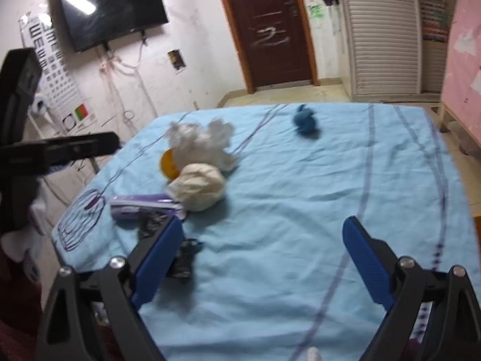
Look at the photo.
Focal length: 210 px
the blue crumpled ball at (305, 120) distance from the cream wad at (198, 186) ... 0.157 meters
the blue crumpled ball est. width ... 0.029 meters
